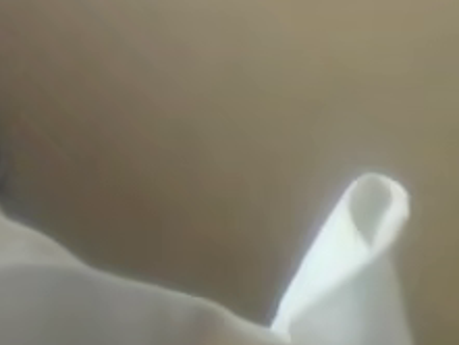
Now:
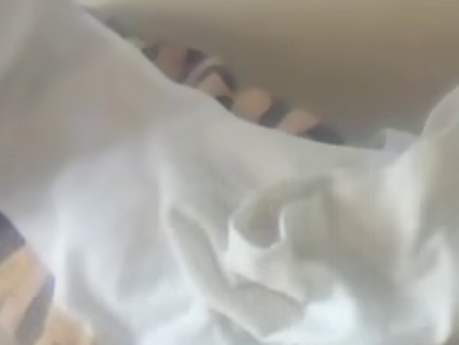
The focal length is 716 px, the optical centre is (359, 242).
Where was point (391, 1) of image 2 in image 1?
[311, 77]
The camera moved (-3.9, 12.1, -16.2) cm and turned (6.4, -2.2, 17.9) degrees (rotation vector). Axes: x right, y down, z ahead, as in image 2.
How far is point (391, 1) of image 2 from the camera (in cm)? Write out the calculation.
Match in image 1: (311, 77)
Lens distortion: too large to triangulate
Estimated depth ≈ 41.0 cm
